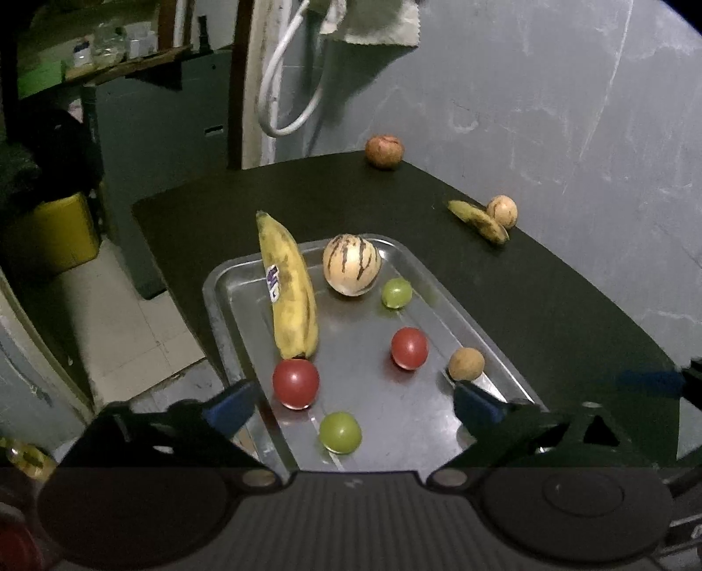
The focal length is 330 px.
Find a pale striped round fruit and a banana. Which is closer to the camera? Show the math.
Pale striped round fruit: at (352, 260), depth ≈ 25.9 cm
Banana: at (296, 332), depth ≈ 22.0 cm
Comparison: 22.0 < 25.9
Closer: banana
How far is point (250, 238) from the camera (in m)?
0.330
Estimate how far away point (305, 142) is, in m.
0.771
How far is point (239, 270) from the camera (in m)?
0.277
